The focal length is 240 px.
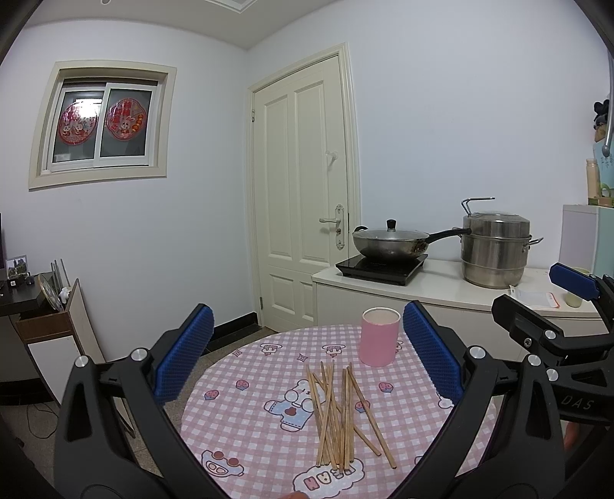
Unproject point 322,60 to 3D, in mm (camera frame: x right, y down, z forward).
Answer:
(93, -1170, 1250)

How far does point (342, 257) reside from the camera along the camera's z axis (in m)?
1.359

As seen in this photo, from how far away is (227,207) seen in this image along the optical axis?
1.737 metres

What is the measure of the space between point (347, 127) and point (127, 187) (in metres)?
1.390

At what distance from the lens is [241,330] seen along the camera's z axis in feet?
6.034

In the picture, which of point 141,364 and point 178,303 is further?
point 178,303

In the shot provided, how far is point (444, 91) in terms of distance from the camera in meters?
0.853

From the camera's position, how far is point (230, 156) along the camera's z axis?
171.9 centimetres

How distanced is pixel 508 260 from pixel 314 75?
149.4cm

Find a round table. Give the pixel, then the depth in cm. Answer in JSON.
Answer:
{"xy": [238, 434], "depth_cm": 25.9}

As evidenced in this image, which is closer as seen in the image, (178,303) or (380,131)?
(380,131)

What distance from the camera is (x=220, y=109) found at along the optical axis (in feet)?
5.211

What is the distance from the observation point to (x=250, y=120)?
1.724m

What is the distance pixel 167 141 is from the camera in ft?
4.340

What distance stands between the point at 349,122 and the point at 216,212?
1.125 metres

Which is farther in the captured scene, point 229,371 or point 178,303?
point 178,303

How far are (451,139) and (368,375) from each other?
102.9 centimetres

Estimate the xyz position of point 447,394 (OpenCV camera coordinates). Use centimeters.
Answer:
(5.3, 6.0, 6.4)
